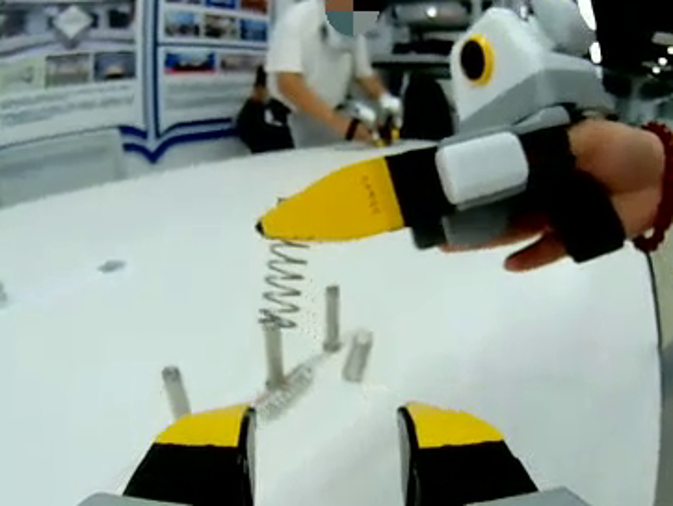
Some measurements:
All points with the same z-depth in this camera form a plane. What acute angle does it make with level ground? Roughly 67°.
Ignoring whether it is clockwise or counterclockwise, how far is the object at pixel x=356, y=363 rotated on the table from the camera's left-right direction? Roughly 76°.
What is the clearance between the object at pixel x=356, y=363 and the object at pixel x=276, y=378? Roughly 4 centimeters.
